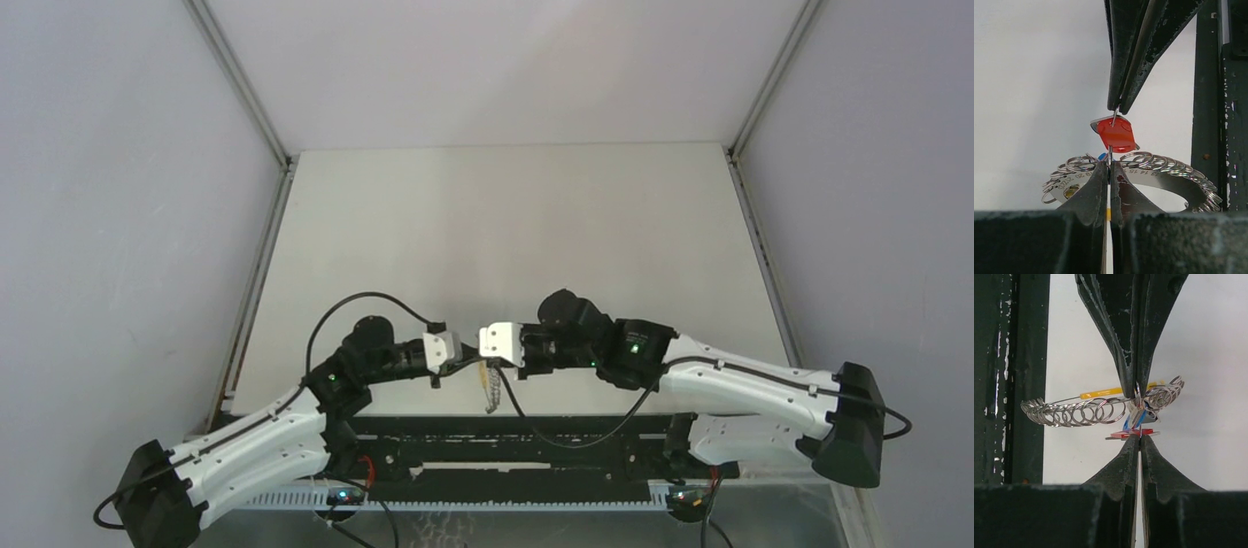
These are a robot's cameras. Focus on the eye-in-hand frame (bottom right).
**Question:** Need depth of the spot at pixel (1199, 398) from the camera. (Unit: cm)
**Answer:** 35

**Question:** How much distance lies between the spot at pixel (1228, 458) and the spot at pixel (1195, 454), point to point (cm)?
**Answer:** 6

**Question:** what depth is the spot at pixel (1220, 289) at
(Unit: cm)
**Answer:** 37

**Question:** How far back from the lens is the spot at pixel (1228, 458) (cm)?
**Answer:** 36

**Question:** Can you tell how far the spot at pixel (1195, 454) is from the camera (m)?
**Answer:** 0.34

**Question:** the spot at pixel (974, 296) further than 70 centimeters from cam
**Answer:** no

